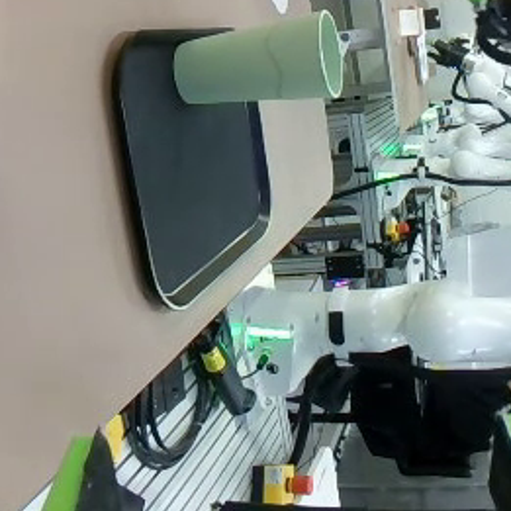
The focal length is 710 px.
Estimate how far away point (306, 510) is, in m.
0.841
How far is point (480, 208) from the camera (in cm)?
518.2
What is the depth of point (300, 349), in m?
1.179
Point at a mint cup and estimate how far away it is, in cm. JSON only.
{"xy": [288, 57], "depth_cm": 65.3}
